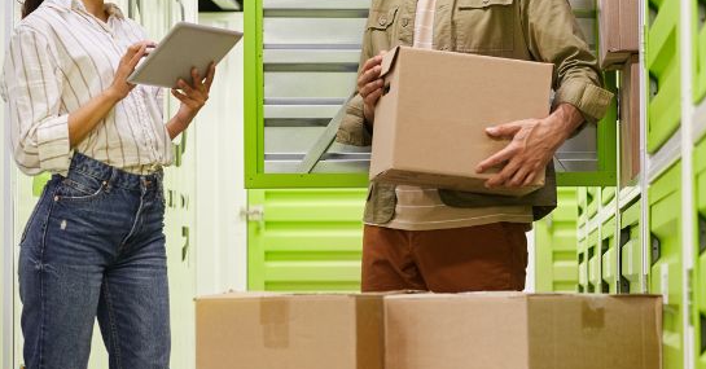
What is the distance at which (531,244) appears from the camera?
6.16 m

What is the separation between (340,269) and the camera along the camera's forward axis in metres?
5.74

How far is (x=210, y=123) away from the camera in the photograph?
6936 millimetres

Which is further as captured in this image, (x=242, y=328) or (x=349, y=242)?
(x=349, y=242)

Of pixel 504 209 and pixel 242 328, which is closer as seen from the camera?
pixel 242 328

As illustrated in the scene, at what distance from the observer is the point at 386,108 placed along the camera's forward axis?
2.56 metres

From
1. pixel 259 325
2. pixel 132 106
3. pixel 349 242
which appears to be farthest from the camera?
pixel 349 242

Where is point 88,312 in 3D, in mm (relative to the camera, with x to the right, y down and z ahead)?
(-589, 290, 2763)

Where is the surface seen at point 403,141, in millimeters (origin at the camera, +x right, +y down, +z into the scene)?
(107, -90, 2488)

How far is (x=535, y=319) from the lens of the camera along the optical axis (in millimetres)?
2110

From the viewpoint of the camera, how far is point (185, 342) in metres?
5.99

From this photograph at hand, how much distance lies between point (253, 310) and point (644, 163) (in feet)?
2.87

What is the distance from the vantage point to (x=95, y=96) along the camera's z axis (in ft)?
9.20

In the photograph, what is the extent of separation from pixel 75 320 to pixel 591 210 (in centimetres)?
277

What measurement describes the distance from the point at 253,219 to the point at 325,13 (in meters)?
2.65

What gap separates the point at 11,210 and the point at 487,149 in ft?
5.23

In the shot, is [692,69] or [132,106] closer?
[692,69]

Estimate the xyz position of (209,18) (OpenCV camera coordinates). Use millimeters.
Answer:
(-903, -1057, 7764)

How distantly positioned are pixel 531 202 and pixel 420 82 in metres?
0.57

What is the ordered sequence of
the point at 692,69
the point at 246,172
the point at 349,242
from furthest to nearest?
the point at 349,242 → the point at 246,172 → the point at 692,69

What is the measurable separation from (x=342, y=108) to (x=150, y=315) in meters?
0.80

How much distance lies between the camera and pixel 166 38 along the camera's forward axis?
2657mm

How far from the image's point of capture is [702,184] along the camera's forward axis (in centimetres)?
166
